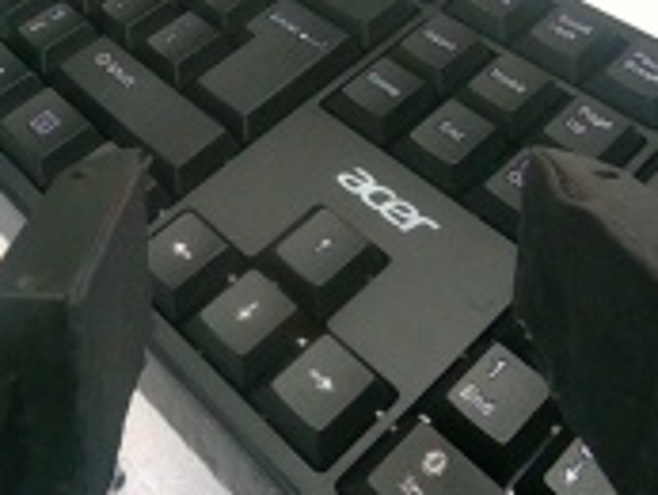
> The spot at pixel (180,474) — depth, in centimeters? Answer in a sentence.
The spot at pixel (180,474) is at a depth of 15.4 cm.
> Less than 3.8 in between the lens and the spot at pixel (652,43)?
no
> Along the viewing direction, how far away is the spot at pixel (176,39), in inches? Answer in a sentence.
In this image, the depth of the spot at pixel (176,39) is roughly 7.4 in.
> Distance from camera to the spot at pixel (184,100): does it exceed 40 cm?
no
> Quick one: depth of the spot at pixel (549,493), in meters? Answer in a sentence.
The z-distance from the camera to the spot at pixel (549,493) is 0.133 m.
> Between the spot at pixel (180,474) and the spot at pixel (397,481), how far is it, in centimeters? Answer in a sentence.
The spot at pixel (397,481) and the spot at pixel (180,474) sit about 4.3 cm from each other.
